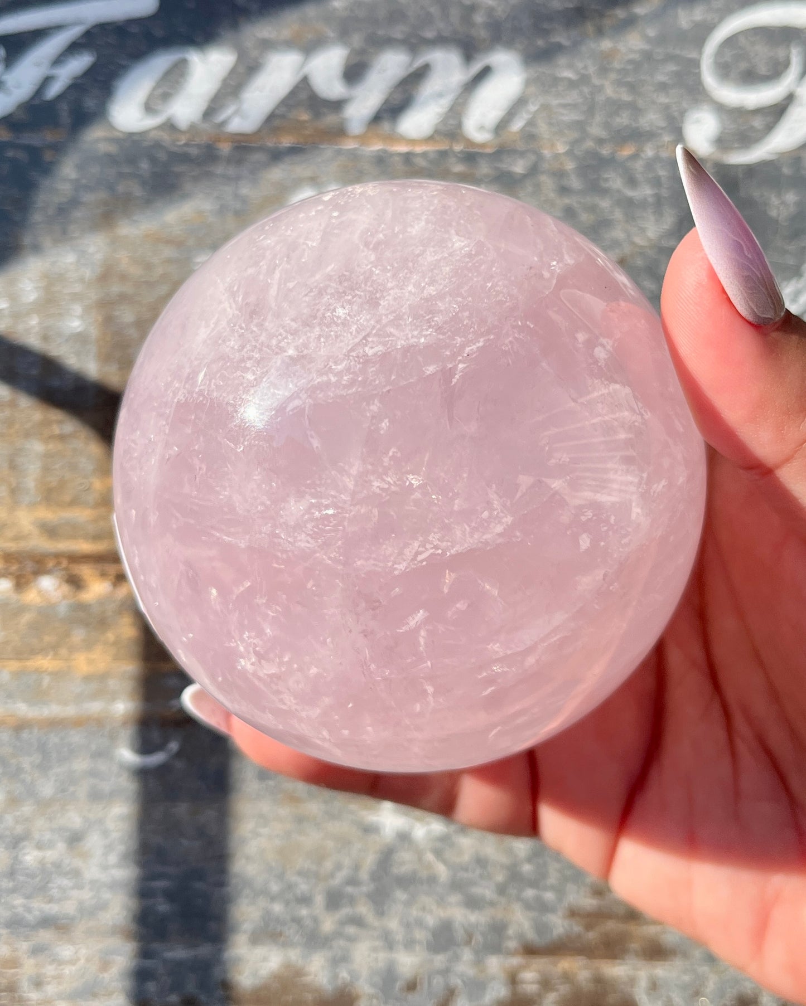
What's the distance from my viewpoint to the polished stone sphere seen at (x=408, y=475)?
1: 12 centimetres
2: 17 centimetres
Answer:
2
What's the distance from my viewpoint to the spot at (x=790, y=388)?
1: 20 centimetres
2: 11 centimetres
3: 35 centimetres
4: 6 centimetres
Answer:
1
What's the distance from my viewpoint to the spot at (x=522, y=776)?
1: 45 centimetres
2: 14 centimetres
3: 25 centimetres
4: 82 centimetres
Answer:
3
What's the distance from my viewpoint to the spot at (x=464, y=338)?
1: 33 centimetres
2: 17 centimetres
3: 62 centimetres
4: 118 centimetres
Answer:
2
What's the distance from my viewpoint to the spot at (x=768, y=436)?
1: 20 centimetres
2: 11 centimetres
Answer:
1
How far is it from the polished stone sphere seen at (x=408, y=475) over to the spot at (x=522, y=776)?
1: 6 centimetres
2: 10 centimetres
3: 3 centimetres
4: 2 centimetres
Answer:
2
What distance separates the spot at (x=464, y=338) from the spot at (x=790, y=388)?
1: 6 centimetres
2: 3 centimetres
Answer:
1
